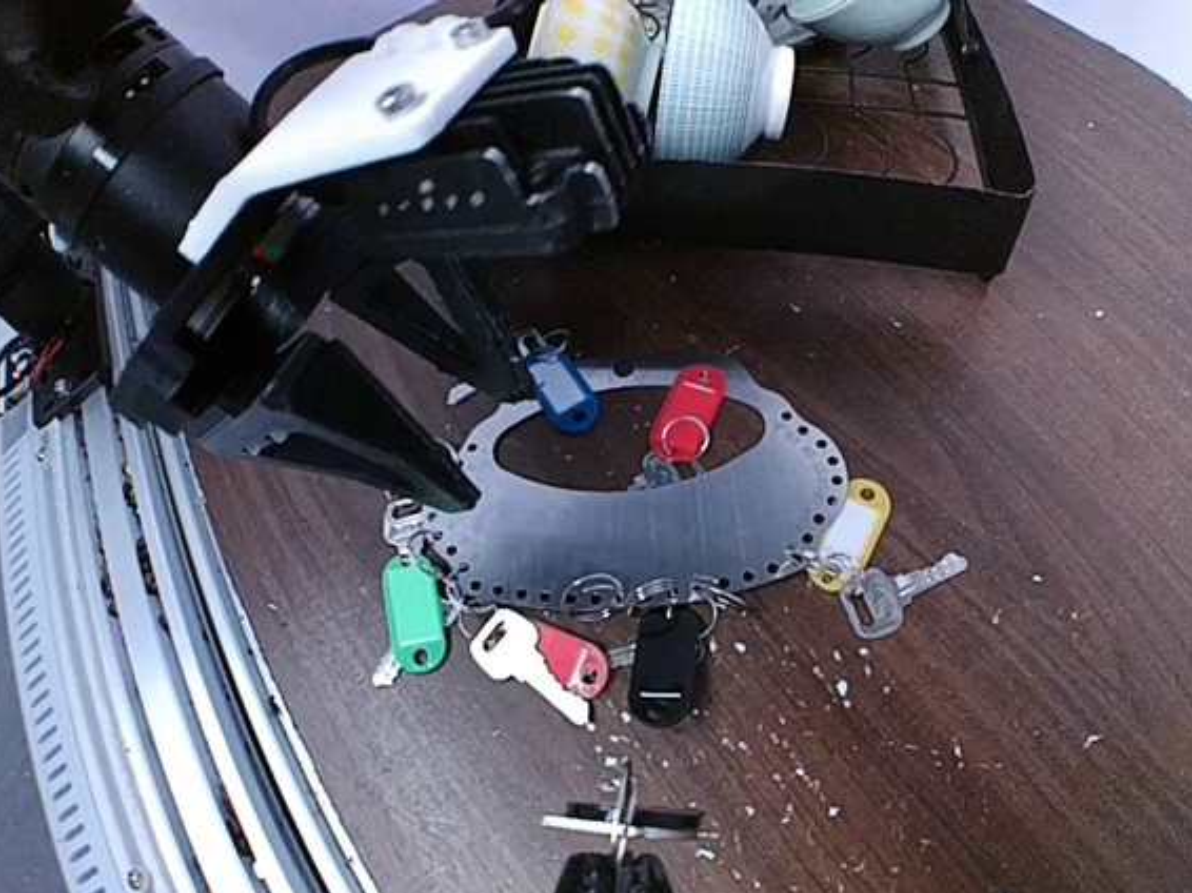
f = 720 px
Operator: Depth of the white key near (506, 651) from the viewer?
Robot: Approximately 264 mm.
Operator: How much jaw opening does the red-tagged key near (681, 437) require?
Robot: Approximately 21 mm.
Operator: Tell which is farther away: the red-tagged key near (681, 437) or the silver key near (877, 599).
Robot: The red-tagged key.
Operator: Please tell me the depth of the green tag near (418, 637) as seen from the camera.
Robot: Approximately 269 mm.
